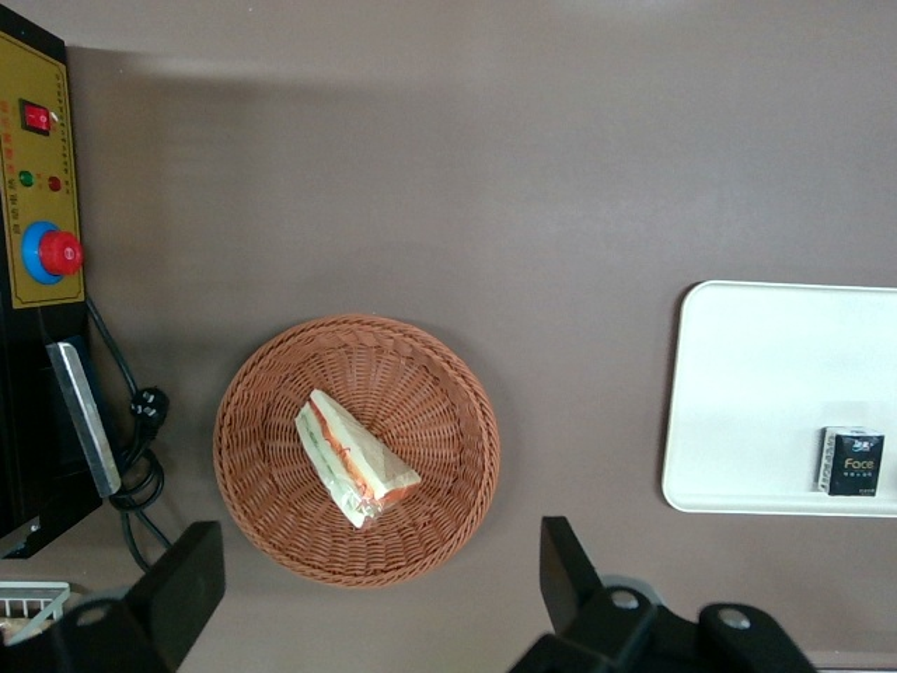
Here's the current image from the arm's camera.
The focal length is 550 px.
lateral move to align with the reddish-brown woven basket at x=397, y=379:
left 4.5 cm
approach-axis distance from fingertips to the sandwich at x=366, y=477:
32.1 cm
required lateral move for the sandwich at x=366, y=477:
left
the reddish-brown woven basket at x=397, y=379 camera range:
58.6 cm
